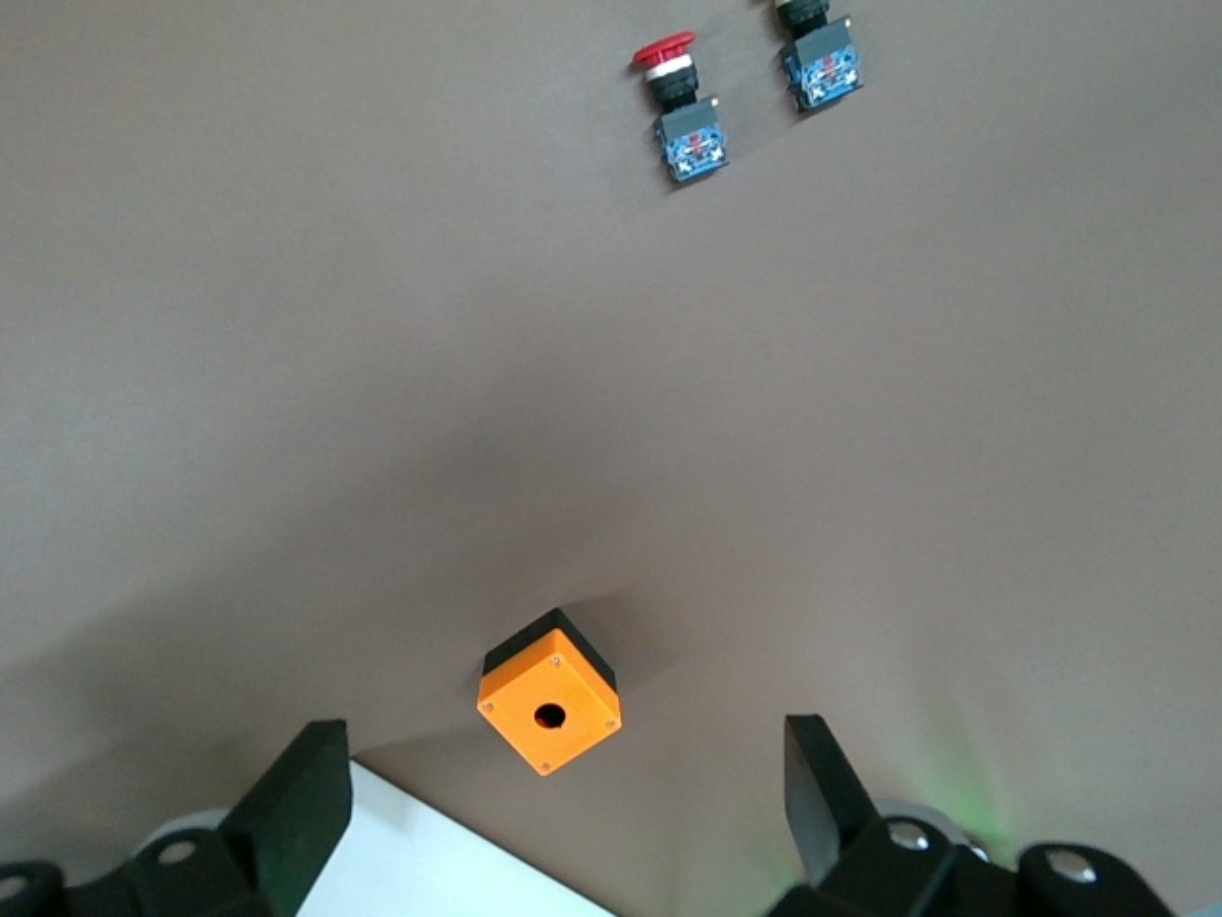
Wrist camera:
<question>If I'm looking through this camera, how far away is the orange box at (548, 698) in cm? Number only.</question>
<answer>50.9</answer>
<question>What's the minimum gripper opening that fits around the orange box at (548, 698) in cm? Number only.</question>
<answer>8.9</answer>
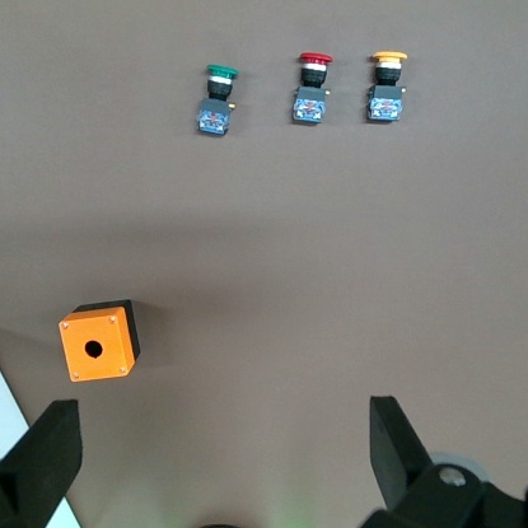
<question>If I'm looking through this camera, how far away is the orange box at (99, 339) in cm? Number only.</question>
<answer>58.7</answer>
